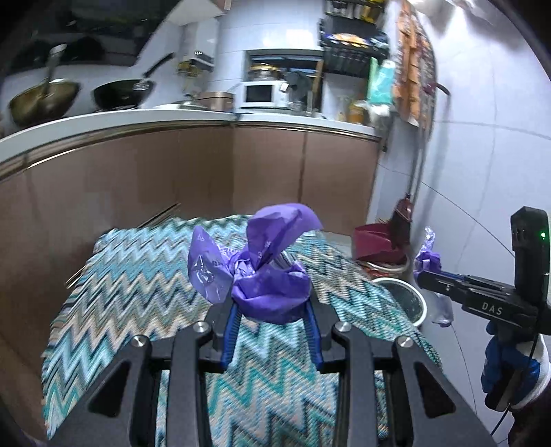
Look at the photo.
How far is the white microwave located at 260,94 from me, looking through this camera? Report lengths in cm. 151 cm
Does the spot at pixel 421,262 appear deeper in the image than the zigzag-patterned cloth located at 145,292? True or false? False
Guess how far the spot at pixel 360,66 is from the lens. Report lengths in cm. 104 cm
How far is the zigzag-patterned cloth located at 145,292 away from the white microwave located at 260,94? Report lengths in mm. 1743 mm
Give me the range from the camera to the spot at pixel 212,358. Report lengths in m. 0.06 m
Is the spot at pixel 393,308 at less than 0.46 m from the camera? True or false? True
